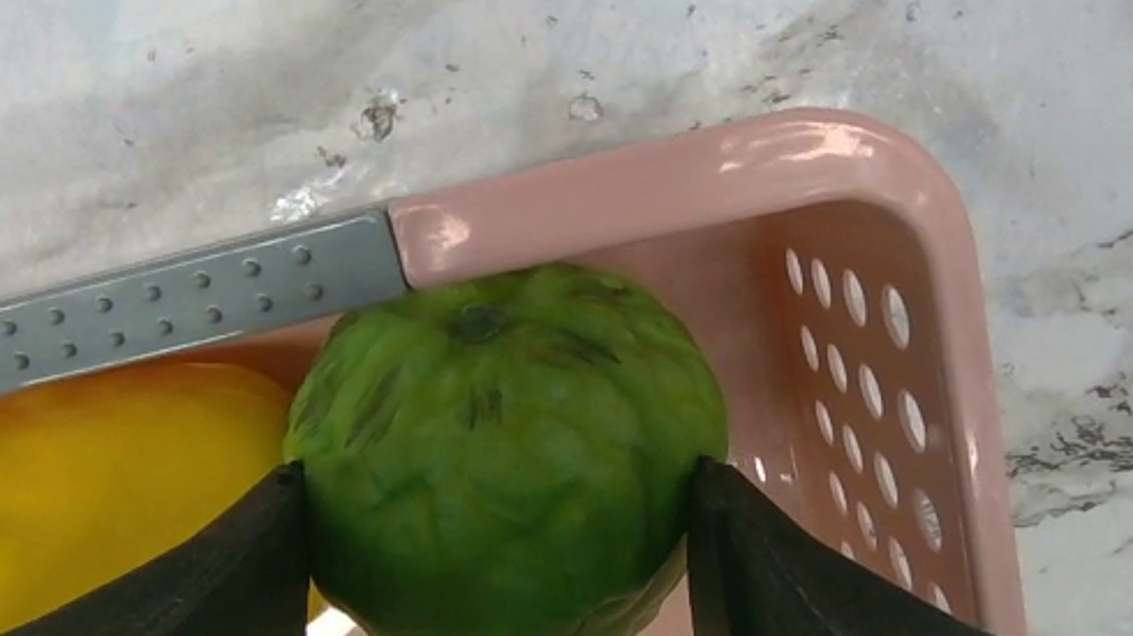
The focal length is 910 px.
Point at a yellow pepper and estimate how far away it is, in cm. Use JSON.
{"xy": [42, 491], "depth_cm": 14.1}
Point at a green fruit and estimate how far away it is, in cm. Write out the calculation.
Pixel: (498, 433)
Edge pixels: (312, 526), (723, 429)
Span in the image = √((723 - 312)² + (526 - 429)²) = 422 px
Actual span ≈ 6.3 cm
Depth = focal length · actual span / span in the image = 910 · 6.3 / 422 = 13.6 cm
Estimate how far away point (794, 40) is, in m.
0.177
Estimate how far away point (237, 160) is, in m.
0.185
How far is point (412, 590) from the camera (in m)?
0.126
